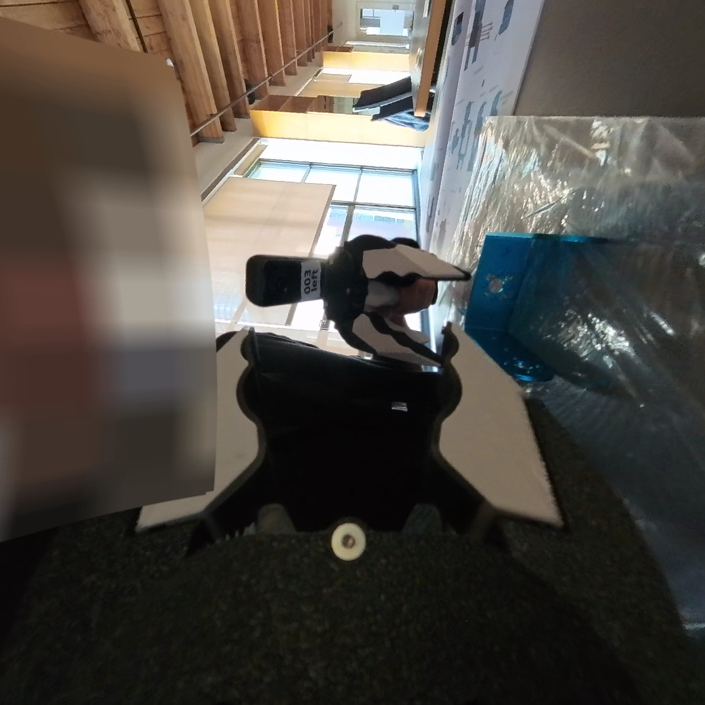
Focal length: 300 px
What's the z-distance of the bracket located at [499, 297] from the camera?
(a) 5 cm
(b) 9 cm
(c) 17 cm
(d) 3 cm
c
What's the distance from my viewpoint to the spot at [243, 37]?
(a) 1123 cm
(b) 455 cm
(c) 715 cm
b
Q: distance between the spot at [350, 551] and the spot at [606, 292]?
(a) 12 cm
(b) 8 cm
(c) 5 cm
a
